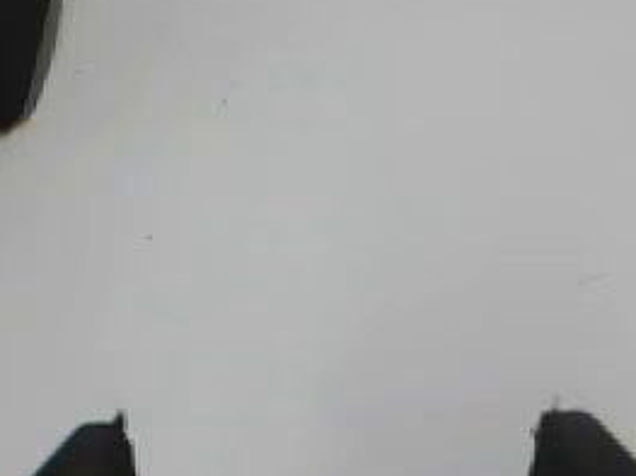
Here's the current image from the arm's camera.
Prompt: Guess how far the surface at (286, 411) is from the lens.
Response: around 36.0 cm

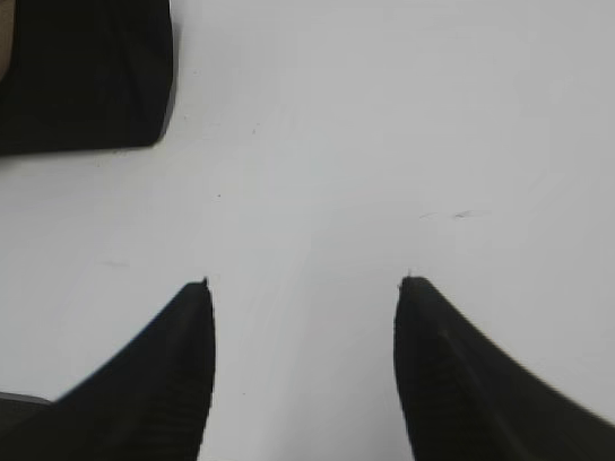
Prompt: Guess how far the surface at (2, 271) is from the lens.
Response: around 36.6 cm

